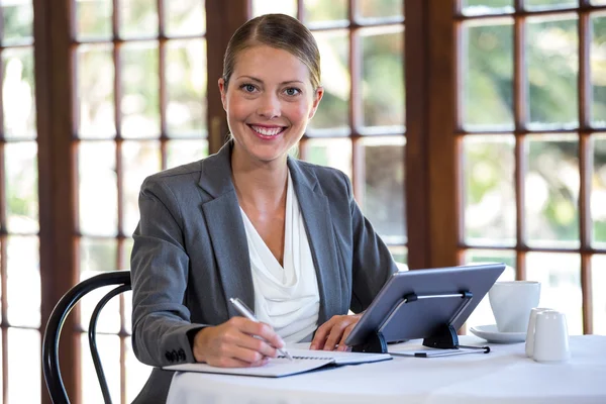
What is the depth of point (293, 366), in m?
1.762
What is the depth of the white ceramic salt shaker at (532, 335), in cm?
181.7
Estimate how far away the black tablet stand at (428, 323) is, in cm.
186.3
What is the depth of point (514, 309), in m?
1.939
